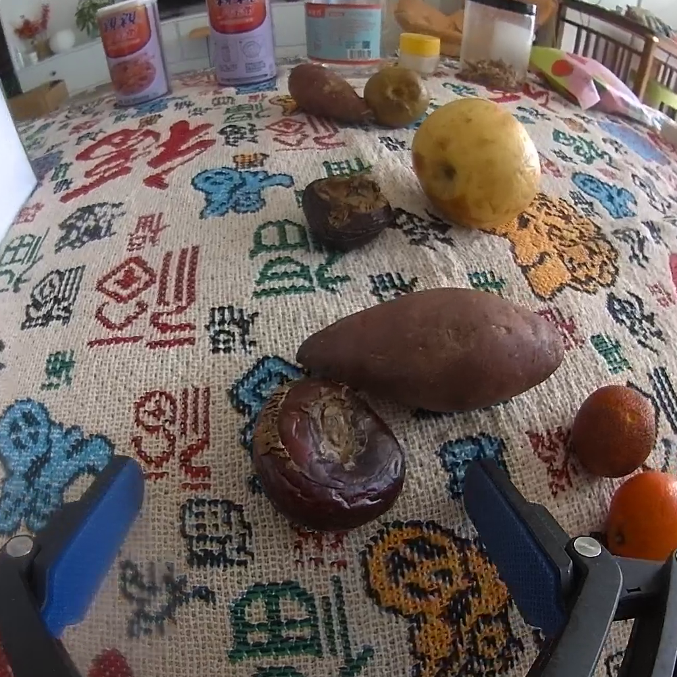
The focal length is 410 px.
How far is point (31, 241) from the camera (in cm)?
21.3
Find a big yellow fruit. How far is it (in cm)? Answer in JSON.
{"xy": [477, 164], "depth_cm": 15.6}
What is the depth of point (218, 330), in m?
0.161
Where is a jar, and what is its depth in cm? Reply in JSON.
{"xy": [498, 24], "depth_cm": 30.4}
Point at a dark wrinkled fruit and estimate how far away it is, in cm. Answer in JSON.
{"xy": [330, 464], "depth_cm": 10.1}
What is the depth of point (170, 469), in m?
0.126
